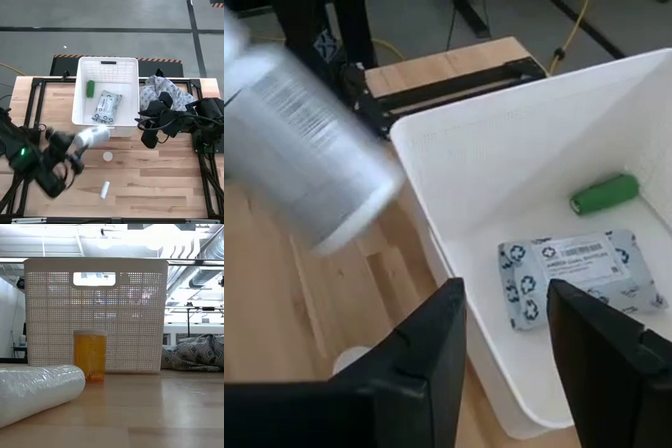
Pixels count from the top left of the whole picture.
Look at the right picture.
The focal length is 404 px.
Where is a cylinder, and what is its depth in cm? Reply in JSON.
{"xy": [605, 194], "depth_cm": 58.8}
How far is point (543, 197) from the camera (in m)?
0.582
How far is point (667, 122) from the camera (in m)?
0.523
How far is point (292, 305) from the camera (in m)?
0.501
